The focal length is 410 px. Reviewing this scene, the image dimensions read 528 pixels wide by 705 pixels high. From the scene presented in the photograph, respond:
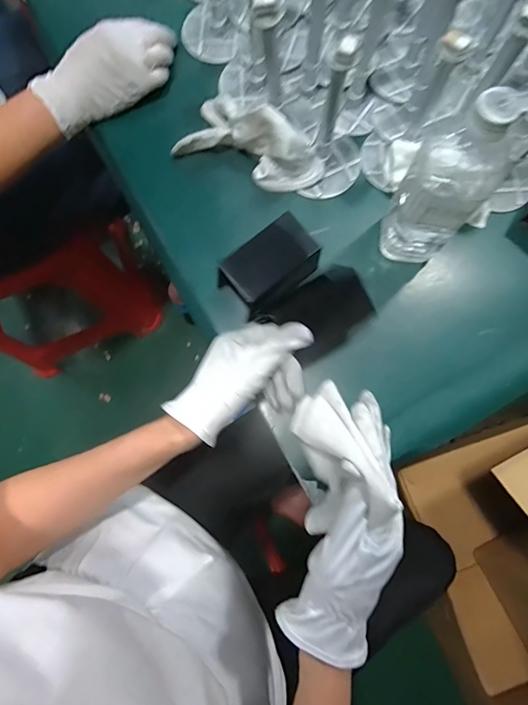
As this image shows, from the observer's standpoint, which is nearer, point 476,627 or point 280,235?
point 280,235

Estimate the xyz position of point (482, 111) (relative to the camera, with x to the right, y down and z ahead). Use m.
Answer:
(0.152, -0.167, 0.281)

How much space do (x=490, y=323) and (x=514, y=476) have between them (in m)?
0.22

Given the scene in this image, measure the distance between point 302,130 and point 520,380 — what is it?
1.247 feet

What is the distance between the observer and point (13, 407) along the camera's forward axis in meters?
1.24

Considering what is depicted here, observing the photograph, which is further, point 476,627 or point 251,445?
point 476,627

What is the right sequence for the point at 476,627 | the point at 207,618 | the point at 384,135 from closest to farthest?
the point at 207,618, the point at 384,135, the point at 476,627

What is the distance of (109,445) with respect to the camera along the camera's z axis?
0.37 m

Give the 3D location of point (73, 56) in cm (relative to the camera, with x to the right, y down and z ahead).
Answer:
(-22.1, -34.3, 47.0)

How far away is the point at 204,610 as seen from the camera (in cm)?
40.7

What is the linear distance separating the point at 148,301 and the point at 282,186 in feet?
2.61

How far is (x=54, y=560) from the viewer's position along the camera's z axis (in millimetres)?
422

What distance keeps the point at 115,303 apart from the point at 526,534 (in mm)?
1119

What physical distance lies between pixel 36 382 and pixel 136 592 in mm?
998

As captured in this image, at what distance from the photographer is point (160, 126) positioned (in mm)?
513

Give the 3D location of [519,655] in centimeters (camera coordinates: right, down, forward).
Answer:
(44.1, 52.3, 70.0)

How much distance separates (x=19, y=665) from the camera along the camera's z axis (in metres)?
0.21

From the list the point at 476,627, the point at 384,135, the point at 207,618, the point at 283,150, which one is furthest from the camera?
the point at 476,627

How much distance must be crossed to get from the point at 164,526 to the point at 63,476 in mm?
150

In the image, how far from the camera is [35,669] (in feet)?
0.71

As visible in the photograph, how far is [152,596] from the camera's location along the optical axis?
39.3 centimetres

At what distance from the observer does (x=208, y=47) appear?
1.737 feet

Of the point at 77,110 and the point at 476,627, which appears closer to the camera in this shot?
the point at 77,110
